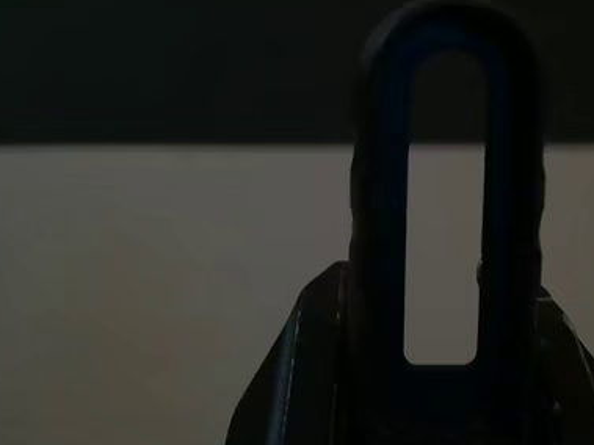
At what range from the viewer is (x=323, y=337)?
0.267 ft

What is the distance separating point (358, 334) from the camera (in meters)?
0.08

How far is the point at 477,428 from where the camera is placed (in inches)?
2.93

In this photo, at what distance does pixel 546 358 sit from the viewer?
0.257 feet

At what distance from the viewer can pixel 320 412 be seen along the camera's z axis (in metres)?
0.07
